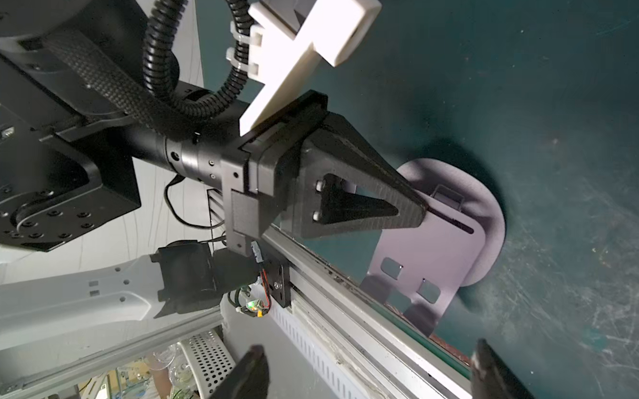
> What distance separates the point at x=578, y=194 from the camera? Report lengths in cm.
around 14.6 cm
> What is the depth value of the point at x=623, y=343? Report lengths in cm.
around 14.1 cm
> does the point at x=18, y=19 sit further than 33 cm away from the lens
no
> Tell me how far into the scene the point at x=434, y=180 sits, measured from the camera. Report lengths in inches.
around 8.4 in
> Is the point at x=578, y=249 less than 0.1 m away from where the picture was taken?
no
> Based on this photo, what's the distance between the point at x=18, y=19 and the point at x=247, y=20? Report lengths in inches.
around 3.4 in
